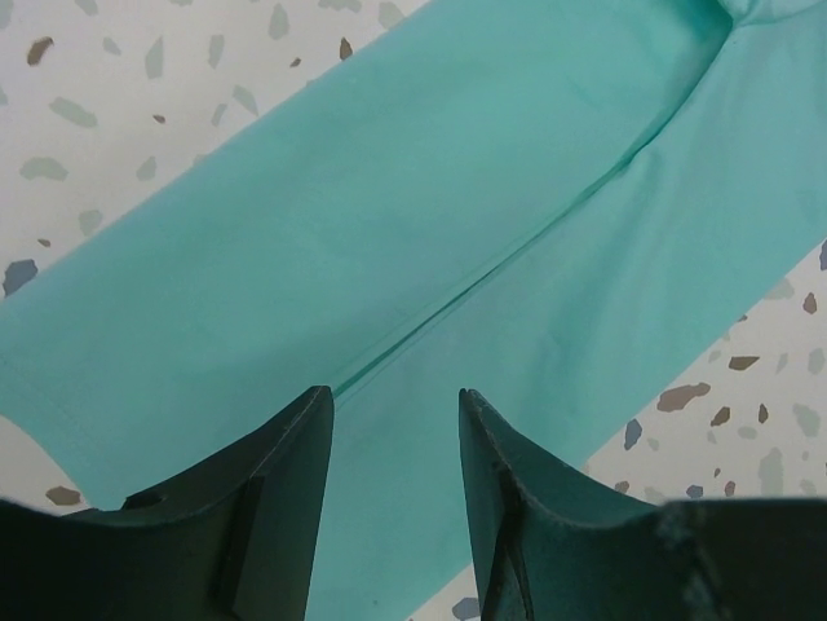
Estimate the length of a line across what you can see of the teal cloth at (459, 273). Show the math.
True size ≈ 22.2 cm
Opposite edges: (323, 79), (587, 456)
Size in pixels = √((587 - 323)² + (456 - 79)²) = 460 px
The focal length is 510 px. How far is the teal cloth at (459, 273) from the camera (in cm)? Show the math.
Distance = focal length · true size / size in pixels = 510 · 22.2 / 460 = 24.6 cm
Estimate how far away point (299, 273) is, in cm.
23.0
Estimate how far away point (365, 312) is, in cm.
23.5
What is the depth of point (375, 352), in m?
0.237
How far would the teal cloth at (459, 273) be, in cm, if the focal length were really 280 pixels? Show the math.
Distance = focal length · true size / size in pixels = 280 · 22.2 / 460 = 13.5 cm
